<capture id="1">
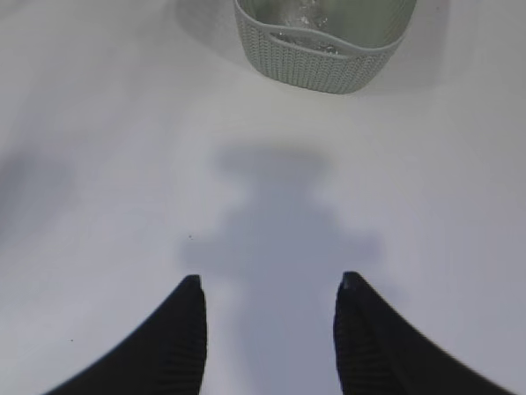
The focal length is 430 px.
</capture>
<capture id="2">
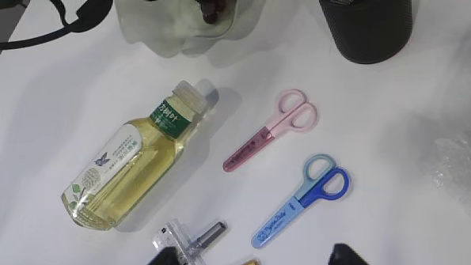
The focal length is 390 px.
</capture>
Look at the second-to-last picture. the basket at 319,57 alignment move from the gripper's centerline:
Right: 1.9 inches, then up: 1.1 inches.
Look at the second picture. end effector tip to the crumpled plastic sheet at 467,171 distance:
11.8 inches.
